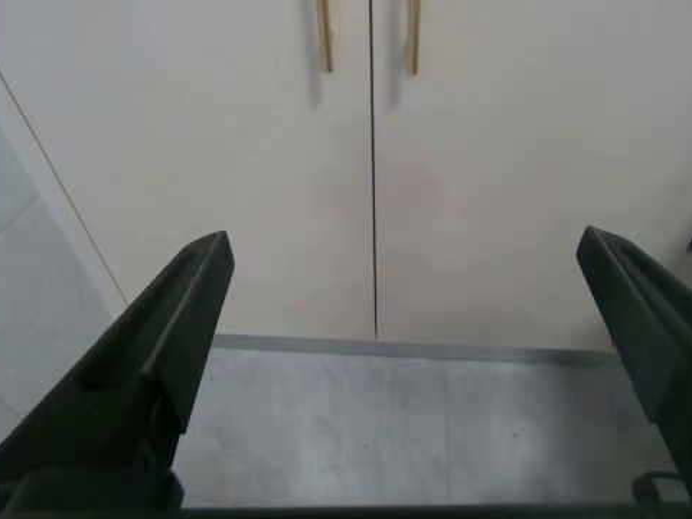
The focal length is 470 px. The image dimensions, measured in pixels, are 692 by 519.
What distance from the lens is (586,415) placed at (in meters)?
0.78

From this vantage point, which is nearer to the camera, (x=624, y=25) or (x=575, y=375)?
(x=624, y=25)

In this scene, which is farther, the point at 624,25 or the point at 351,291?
the point at 351,291

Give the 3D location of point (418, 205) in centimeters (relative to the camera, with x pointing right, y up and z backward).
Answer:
(9.2, 6.8, -58.2)

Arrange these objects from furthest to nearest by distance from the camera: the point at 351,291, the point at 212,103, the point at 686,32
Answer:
the point at 351,291 → the point at 212,103 → the point at 686,32

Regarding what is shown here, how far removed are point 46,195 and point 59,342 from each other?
0.21m

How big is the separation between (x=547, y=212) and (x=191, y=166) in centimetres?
44.6

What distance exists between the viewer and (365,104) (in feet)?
1.64

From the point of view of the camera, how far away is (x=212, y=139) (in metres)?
0.55

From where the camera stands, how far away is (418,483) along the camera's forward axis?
2.365ft

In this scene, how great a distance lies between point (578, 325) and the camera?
0.70m

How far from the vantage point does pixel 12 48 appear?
0.51m

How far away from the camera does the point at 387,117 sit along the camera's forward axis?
50.6 centimetres

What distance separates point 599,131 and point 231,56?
39.6cm

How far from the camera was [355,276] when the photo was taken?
686 millimetres

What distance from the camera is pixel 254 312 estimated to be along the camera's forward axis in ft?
2.53

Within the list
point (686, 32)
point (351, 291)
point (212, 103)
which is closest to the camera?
point (686, 32)

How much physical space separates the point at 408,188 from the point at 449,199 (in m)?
0.05

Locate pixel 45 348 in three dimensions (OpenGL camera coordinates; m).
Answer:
(-0.421, -0.124, -0.667)

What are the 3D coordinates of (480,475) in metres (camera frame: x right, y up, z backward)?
(0.215, -0.344, -0.722)

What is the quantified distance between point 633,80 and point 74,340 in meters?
0.81

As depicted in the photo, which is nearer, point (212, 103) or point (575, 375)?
point (212, 103)

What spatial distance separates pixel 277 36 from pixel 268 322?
0.47m
